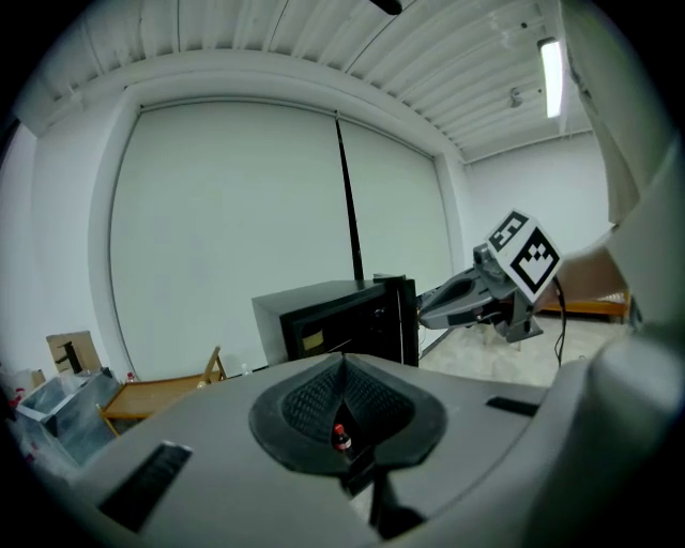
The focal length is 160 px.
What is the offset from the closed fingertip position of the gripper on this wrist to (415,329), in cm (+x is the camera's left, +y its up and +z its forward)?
(-24.6, -13.8, 40.7)

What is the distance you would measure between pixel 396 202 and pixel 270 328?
1721 millimetres

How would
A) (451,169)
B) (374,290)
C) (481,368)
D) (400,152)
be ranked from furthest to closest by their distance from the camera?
(451,169), (400,152), (481,368), (374,290)

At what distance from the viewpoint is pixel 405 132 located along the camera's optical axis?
1578mm

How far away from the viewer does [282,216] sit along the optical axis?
3.458ft

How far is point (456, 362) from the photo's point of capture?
4.517 ft

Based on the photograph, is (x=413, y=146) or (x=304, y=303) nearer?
(x=304, y=303)

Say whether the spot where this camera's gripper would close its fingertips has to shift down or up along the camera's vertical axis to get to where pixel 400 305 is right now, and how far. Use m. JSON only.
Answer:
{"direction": "down", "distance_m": 0.056}

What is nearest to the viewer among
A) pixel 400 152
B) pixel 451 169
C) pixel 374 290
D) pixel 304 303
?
pixel 304 303

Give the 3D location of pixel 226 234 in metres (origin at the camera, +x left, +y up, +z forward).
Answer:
(0.727, 0.245, 0.874)

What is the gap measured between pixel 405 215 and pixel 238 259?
166.2cm

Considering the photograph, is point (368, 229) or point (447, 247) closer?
point (368, 229)

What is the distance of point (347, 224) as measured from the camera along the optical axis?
1.334 meters

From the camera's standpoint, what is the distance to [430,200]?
2001 mm

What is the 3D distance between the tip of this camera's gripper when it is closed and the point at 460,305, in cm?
14.6

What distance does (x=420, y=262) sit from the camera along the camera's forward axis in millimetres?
1824

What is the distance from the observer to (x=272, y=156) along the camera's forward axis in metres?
0.994

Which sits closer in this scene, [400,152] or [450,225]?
[400,152]

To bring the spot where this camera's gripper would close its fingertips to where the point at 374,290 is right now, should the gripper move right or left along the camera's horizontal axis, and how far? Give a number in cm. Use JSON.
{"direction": "right", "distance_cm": 8.5}

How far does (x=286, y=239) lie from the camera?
107.3 centimetres

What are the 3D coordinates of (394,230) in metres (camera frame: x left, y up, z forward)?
(-0.534, 0.447, 1.595)

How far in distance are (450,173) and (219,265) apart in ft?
10.087

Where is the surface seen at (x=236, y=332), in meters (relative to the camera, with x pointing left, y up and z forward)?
(0.689, -0.379, 0.906)

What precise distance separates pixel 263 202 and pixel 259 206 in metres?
0.038

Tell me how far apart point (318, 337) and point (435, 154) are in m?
3.044

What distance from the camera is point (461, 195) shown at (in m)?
2.220

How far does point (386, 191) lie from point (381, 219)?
356 mm
